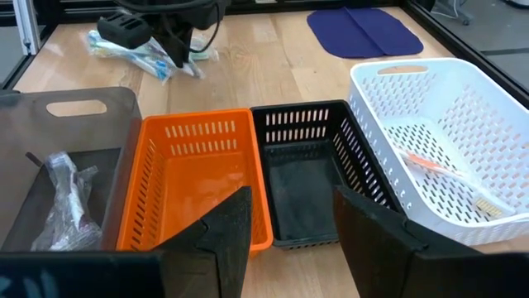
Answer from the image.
Give me the side offset to the toothbrush @ x=488, y=201, measured from the fingertips. Give it in millimetres. Reply in plain English. To line the gripper up with the toothbrush @ x=488, y=201, it needs to move 215 mm right.
How far is the black tray @ x=315, y=150 from the end effector fingertips, in millimetres? Reply in plain English. The black tray @ x=315, y=150 sits 215 mm from the gripper's fingertips.
In the wrist cam, what up/down offset separates the end effector's pointing axis from the toothbrush @ x=488, y=201, in millimetres? Reply in plain English. Aligning the fingers with the toothbrush @ x=488, y=201, as seen in the wrist camera, takes a vertical move of 87 mm down.
Determine the axial distance between the fingertips and the toothbrush @ x=488, y=201. Give it in millimetres. Reply in plain English. In the gripper's forward direction, the gap from the tips to the toothbrush @ x=488, y=201 measures 137 mm.
